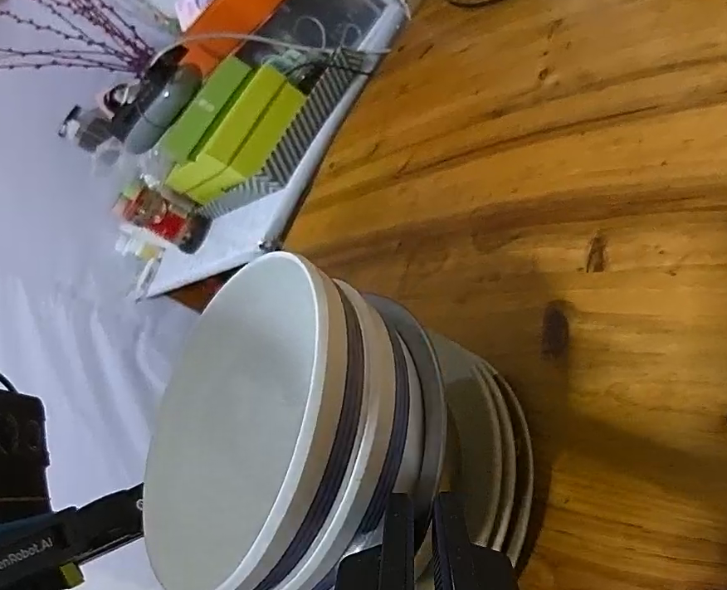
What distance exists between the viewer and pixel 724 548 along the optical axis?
0.109m

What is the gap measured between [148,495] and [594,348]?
0.590ft

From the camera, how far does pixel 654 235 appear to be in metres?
0.187

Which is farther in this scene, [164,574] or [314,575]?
[164,574]

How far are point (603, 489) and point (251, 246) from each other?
0.497m

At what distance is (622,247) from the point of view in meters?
0.197

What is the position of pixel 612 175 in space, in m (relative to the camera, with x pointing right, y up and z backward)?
(0.117, 0.061, -0.220)

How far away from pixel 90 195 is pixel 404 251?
3.367ft

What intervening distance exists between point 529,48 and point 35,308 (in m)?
1.116

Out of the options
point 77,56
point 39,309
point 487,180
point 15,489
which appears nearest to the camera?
point 15,489

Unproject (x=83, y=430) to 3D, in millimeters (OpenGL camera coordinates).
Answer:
(-674, -293, -1056)

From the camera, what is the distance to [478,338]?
23.6 centimetres

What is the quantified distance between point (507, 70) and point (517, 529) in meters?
0.318

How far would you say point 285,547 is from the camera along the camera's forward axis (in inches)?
4.03

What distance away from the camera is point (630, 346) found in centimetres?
17.2

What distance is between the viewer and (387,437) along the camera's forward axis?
120 millimetres

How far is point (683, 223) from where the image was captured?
0.178 metres

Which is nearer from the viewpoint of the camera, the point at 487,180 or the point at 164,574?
the point at 164,574

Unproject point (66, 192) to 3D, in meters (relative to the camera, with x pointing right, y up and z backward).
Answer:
(-0.692, 0.264, -1.038)

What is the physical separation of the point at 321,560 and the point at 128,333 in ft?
3.815

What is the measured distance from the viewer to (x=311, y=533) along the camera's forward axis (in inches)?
4.16

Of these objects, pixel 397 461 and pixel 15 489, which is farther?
pixel 15 489

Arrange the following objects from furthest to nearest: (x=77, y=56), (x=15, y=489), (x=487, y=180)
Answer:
(x=77, y=56), (x=487, y=180), (x=15, y=489)
